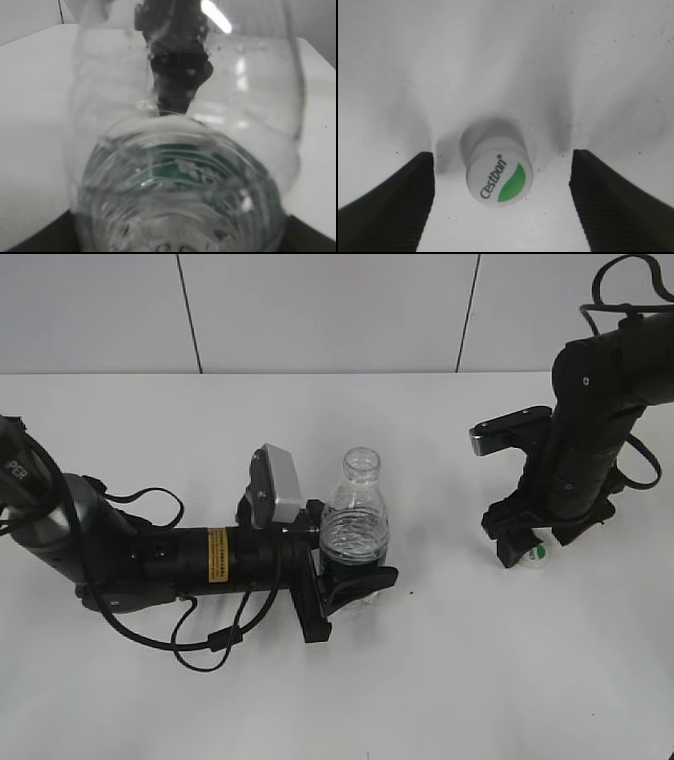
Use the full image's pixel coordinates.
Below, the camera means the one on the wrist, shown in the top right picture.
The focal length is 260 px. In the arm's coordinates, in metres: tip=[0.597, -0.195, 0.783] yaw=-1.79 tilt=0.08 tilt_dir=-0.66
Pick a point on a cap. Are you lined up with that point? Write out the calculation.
Cap: pixel (497, 174)
Spot straight below the gripper: (504, 170)
Error right in the picture ≈ -0.004 m
Error up in the picture ≈ 0.003 m
Picture right, in the arm's axes = (cos(yaw), sin(yaw)) = (cos(-1.79), sin(-1.79)) = (-0.217, -0.976)
Picture up, in the arm's axes = (-sin(yaw), cos(yaw)) = (0.976, -0.217)
Move = error right · picture right + error up · picture up = -0.004 · (-0.217, -0.976) + 0.003 · (0.976, -0.217) = (0.004, 0.003) m
New position = tip + move = (0.597, -0.195) + (0.004, 0.003) = (0.601, -0.192) m
Length of the move = √(0.004² + 0.003²) = 0.005 m
Lined up (within 0.02 m)? 0.005 < 0.02, so yes
